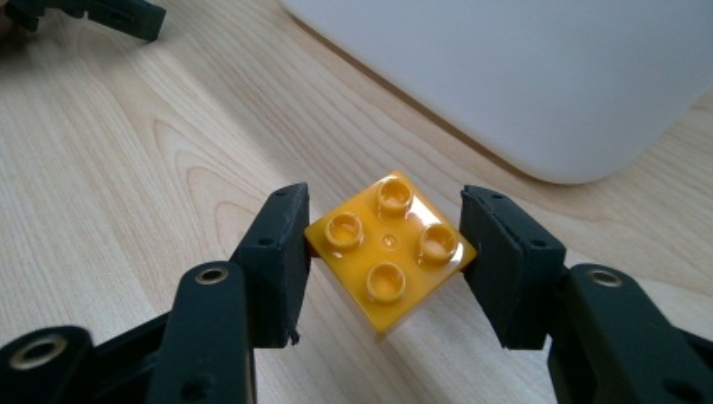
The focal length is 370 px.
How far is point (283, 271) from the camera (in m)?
0.075
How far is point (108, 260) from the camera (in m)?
0.165
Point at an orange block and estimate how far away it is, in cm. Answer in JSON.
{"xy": [389, 246], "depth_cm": 9.3}
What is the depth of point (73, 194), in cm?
18.6
